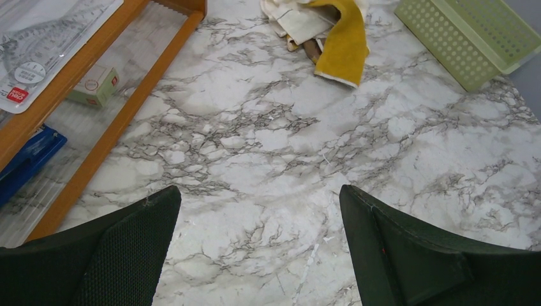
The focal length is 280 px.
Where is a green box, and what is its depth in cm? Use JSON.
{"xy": [92, 92], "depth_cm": 38.3}
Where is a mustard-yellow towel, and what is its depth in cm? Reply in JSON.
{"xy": [340, 62], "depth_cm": 54.2}
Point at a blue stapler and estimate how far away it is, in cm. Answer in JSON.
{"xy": [46, 143], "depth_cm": 36.0}
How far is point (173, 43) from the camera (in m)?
0.477
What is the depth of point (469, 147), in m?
0.568
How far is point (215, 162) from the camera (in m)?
0.435
